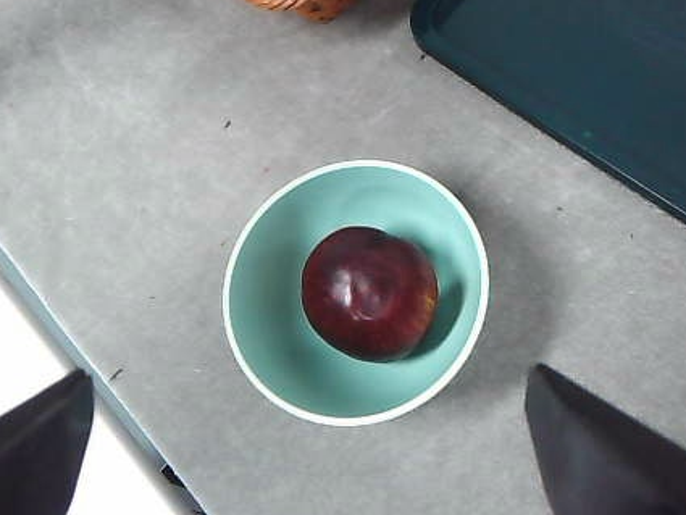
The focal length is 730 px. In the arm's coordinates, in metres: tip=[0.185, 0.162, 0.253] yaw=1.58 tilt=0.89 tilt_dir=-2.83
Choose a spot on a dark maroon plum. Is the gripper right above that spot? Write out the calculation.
Dark maroon plum: at (367, 281)
Going straight down, the gripper lands at: (489, 508)
Offset right in the picture ~ -0.034 m
Offset up in the picture ~ 0.086 m
Picture right, in the arm's axes = (cos(yaw), sin(yaw)) = (cos(1.58), sin(1.58)) = (-0.009, 1.000)
Picture up, in the arm's axes = (-sin(yaw), cos(yaw)) = (-1.000, -0.009)
Move = offset right * picture right + offset up * picture up = -0.034 * (-0.009, 1.000) + 0.086 * (-1.000, -0.009) = (-0.086, -0.035) m
New position = tip + move = (0.185, 0.162) + (-0.086, -0.035) = (0.099, 0.127) m
Distance to move = sqrt((-0.086)**2 + (-0.035)**2) = 0.093 m
Lined up (within 0.02 m)? 0.093 >= 0.02, so no
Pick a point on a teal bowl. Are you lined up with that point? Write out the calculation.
Teal bowl: at (323, 386)
Going straight down, the gripper lands at: (489, 508)
Offset right in the picture ~ -0.067 m
Offset up in the picture ~ 0.051 m
Picture right, in the arm's axes = (cos(yaw), sin(yaw)) = (cos(1.58), sin(1.58)) = (-0.009, 1.000)
Picture up, in the arm's axes = (-sin(yaw), cos(yaw)) = (-1.000, -0.009)
Move = offset right * picture right + offset up * picture up = -0.067 * (-0.009, 1.000) + 0.051 * (-1.000, -0.009) = (-0.050, -0.067) m
New position = tip + move = (0.185, 0.162) + (-0.050, -0.067) = (0.135, 0.095) m
Distance to move = sqrt((-0.050)**2 + (-0.067)**2) = 0.084 m
Lined up (within 0.02 m)? 0.084 >= 0.02, so no
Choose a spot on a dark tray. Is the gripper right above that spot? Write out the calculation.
Dark tray: at (628, 4)
Going straight down, the gripper lands at: (489, 508)
Offset right in the picture ~ 0.097 m
Offset up in the picture ~ 0.243 m
Picture right, in the arm's axes = (cos(yaw), sin(yaw)) = (cos(1.58), sin(1.58)) = (-0.009, 1.000)
Picture up, in the arm's axes = (-sin(yaw), cos(yaw)) = (-1.000, -0.009)
Move = offset right * picture right + offset up * picture up = 0.097 * (-0.009, 1.000) + 0.243 * (-1.000, -0.009) = (-0.244, 0.095) m
New position = tip + move = (0.185, 0.162) + (-0.244, 0.095) = (-0.059, 0.257) m
Distance to move = sqrt((-0.244)**2 + 0.095**2) = 0.262 m
Lined up (within 0.02 m)? 0.262 >= 0.02, so no
